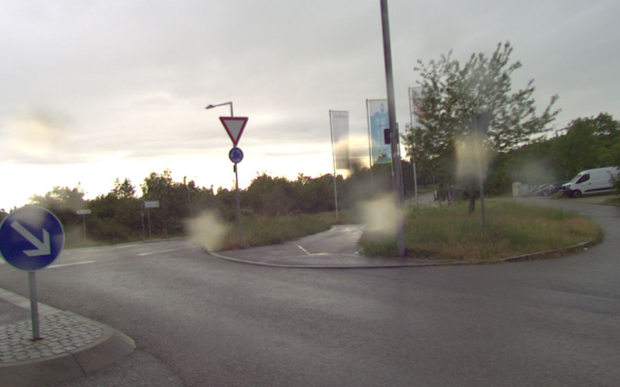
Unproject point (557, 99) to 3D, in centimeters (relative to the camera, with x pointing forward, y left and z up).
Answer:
(2310, -981, 367)

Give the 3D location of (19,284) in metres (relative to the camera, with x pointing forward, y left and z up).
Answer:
(8.92, 4.90, -1.50)

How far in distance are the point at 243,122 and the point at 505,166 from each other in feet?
43.0

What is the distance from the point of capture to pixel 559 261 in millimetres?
10620

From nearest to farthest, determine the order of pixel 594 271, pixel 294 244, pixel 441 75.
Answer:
pixel 594 271 < pixel 294 244 < pixel 441 75

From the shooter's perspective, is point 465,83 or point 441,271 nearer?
point 441,271

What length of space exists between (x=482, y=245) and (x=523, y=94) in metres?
15.2

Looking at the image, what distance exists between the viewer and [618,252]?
11.7 meters

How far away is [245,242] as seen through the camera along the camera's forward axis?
14.1 m

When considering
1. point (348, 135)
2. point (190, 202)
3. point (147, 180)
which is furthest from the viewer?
point (147, 180)

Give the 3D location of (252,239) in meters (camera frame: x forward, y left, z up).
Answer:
(14.37, 1.51, -1.16)

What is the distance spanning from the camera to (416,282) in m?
8.21

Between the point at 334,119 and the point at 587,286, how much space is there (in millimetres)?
31459

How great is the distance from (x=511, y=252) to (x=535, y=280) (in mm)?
2400

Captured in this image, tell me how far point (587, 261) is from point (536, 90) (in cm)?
1257

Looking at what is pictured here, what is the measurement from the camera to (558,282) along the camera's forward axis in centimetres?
827

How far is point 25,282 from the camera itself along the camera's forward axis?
30.7 ft

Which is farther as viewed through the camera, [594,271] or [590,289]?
[594,271]

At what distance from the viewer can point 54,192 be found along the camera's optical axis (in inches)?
2122

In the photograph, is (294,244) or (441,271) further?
(294,244)

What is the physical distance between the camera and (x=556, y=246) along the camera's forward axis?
447 inches

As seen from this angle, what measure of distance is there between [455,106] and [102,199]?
4233cm

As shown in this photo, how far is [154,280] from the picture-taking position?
9.18 m
